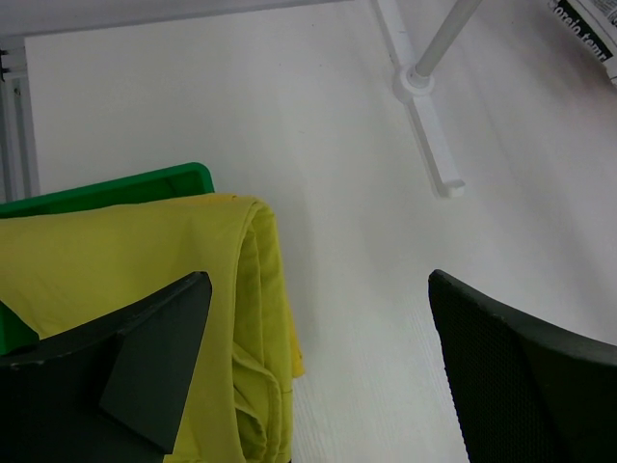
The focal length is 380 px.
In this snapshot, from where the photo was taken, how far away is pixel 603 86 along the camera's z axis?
2.050 ft

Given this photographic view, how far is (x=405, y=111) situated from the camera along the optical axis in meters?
0.565

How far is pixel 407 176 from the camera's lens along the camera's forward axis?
0.539 meters

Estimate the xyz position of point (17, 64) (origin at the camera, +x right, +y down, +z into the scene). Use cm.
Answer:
(-41.9, -23.8, 52.8)

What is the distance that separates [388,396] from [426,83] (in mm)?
434

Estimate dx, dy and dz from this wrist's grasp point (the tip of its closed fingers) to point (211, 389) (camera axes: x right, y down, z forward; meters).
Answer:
(-0.080, 0.102, 0.140)

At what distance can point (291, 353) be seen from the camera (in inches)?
14.15

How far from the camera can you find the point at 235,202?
325 millimetres

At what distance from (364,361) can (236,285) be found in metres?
0.206

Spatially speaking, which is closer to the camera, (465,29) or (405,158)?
(405,158)

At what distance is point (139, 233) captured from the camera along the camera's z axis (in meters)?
0.316

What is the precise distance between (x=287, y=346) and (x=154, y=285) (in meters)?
0.130

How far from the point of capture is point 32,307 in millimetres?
337

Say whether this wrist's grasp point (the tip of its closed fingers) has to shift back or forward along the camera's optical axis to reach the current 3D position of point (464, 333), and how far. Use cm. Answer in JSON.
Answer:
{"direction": "back", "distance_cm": 3.7}

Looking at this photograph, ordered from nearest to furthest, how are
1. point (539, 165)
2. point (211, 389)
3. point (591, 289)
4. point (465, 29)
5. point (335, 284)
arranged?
point (211, 389) < point (335, 284) < point (591, 289) < point (539, 165) < point (465, 29)

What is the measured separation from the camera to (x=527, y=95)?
60.1 cm

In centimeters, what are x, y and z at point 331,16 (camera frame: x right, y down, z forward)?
(2.8, -34.1, 59.3)

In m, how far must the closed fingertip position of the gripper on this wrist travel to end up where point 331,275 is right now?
0.344

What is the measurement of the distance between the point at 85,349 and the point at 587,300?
0.628m

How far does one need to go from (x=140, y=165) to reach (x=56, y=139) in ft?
0.378

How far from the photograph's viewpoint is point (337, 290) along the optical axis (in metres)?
0.486

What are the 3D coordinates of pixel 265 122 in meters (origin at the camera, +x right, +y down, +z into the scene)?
(-0.068, -0.155, 0.533)

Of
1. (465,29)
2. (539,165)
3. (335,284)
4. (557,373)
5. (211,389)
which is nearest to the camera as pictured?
(557,373)

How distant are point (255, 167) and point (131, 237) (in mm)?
232

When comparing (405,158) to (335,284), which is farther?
(405,158)

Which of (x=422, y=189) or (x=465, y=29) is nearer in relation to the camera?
(x=422, y=189)

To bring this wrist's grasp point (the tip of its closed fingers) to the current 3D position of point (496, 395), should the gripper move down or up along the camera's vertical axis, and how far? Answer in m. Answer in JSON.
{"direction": "down", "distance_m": 0.021}
